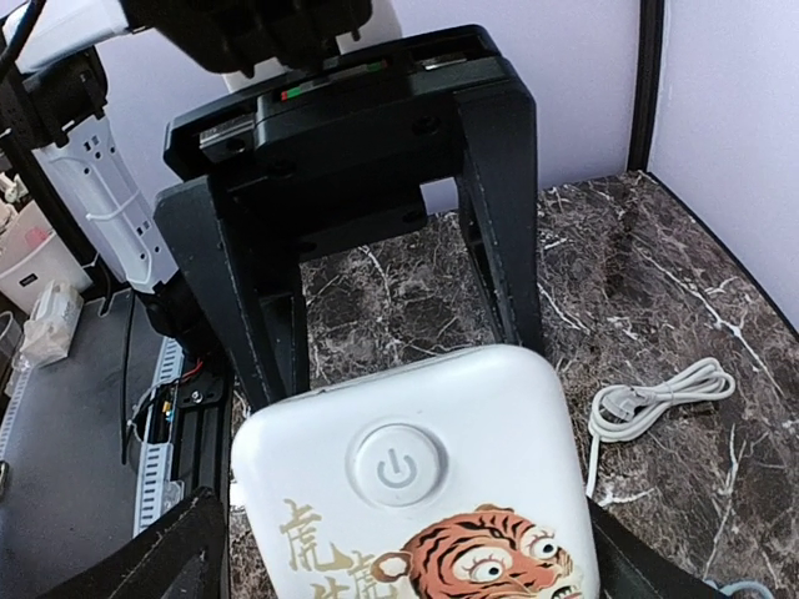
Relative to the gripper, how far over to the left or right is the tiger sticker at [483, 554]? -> Right: 15 mm.
